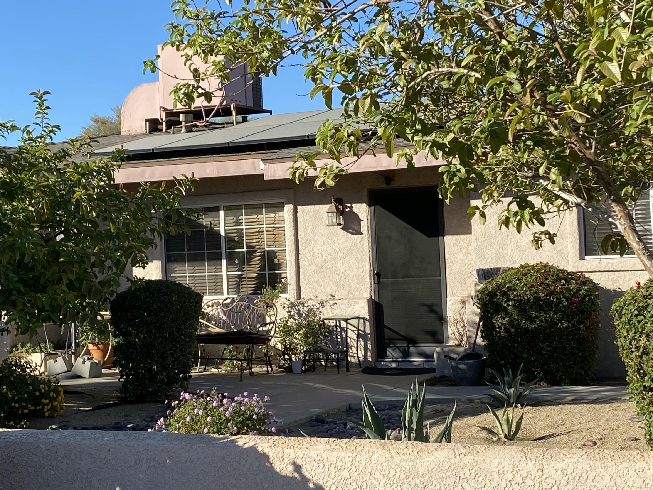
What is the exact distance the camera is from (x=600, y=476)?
342 cm

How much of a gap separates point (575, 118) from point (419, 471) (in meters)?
1.95

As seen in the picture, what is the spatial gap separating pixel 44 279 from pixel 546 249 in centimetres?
611

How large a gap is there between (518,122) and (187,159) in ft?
22.2

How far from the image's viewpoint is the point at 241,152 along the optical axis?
34.9 feet

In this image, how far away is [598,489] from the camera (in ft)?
11.2

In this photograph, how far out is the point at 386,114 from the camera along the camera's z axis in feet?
13.1

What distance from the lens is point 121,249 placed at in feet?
21.1

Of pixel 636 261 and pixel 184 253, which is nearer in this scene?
pixel 636 261

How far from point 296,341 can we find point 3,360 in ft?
13.5

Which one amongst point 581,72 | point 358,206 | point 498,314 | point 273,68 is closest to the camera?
point 581,72

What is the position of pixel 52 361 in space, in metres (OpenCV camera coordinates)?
(-4.07, 1.73, 10.87)

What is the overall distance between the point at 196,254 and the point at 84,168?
16.4ft

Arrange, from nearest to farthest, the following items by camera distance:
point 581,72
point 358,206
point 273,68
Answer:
point 581,72 → point 273,68 → point 358,206

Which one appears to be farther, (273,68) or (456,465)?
(273,68)

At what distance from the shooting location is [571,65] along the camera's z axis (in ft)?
15.8

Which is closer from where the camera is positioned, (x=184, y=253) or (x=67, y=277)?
(x=67, y=277)

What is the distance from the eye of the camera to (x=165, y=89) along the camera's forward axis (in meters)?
13.9

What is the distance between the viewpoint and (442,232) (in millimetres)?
10281

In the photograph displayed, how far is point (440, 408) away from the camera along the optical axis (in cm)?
692

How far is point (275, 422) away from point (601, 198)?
376cm

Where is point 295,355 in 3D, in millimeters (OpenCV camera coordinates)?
(-440, 1571, 10391)

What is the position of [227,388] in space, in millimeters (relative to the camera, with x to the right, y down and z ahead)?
(-1205, 1743, 8898)
